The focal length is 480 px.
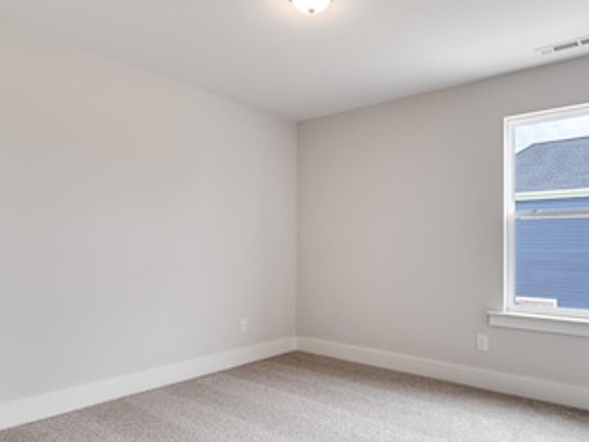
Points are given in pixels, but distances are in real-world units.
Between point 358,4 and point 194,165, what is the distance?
195cm

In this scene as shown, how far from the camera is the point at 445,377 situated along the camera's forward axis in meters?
3.93

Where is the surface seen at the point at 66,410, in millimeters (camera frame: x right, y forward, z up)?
(-1511, 3132, -1266)

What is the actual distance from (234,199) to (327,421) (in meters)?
2.18

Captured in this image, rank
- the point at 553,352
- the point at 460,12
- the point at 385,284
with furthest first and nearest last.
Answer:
the point at 385,284
the point at 553,352
the point at 460,12

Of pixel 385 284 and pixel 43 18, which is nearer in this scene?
pixel 43 18

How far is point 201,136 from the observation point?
415 centimetres

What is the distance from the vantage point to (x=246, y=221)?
4534 mm

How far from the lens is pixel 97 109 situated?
3423 mm

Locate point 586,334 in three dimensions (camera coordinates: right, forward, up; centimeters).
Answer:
(202, 325, -80)

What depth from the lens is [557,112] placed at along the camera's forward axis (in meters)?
3.51

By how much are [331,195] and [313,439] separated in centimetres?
257

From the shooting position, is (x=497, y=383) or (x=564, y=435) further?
(x=497, y=383)

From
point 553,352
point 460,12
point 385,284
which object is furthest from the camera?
point 385,284

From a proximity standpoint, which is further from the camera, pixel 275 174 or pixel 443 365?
pixel 275 174

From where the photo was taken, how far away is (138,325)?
3.61 m

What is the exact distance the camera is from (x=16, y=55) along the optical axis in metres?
3.02

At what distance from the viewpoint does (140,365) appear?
3.61 metres

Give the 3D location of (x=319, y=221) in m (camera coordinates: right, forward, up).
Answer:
(0.26, 4.90, -0.02)

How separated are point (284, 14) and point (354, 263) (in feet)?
8.09

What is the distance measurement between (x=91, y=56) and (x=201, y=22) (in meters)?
0.97

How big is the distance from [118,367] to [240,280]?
53.5 inches

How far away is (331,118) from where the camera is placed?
484 cm
